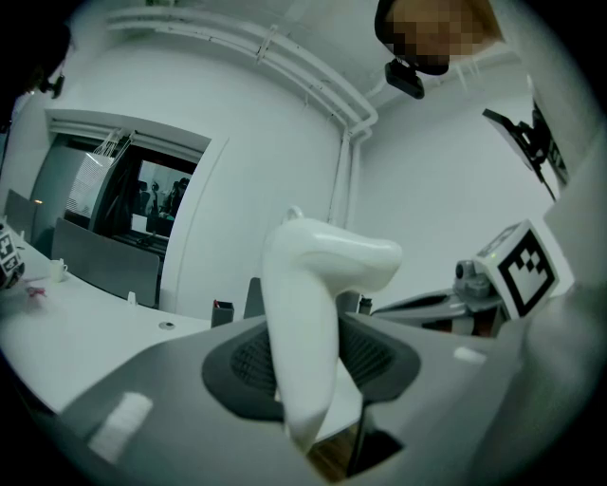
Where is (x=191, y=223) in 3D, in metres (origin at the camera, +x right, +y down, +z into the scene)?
(-0.656, -0.109, 0.688)

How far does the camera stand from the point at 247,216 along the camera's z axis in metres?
0.881

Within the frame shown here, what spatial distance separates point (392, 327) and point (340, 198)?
4.305 feet

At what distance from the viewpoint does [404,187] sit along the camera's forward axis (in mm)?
1049

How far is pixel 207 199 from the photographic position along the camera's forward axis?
0.744m

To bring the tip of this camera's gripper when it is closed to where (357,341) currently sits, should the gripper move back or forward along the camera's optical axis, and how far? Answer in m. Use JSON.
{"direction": "back", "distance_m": 0.034}

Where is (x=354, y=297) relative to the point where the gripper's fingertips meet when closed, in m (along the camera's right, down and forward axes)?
(0.341, 0.343, 0.855)

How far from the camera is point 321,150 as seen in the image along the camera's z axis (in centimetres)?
128.7

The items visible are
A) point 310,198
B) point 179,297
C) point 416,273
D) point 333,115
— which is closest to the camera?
point 179,297

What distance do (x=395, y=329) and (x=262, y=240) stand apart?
93.1cm

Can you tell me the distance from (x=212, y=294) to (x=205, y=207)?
52.3 centimetres

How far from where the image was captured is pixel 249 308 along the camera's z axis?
629mm

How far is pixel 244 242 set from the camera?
0.866m

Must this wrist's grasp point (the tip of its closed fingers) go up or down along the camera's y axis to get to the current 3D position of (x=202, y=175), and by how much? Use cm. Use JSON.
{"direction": "up", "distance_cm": 46.7}

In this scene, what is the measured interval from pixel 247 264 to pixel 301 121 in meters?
1.400

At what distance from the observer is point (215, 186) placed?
2.533 ft

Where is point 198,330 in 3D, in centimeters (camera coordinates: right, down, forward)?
(-42.9, 35.4, 44.1)

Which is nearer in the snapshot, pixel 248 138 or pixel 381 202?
pixel 248 138

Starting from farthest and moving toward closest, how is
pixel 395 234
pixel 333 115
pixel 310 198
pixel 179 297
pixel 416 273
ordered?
pixel 333 115, pixel 310 198, pixel 395 234, pixel 416 273, pixel 179 297

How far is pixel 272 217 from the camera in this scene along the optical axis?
979 millimetres

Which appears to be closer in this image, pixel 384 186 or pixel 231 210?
pixel 231 210

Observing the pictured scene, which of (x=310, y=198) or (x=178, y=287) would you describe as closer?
(x=178, y=287)

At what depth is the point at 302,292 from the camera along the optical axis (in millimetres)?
80

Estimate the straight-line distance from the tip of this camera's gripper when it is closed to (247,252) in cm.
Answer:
85.3

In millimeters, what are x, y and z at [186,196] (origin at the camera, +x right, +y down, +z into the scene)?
(-690, -270, 666)

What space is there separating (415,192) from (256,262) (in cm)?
133.4

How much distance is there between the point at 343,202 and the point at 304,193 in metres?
0.452
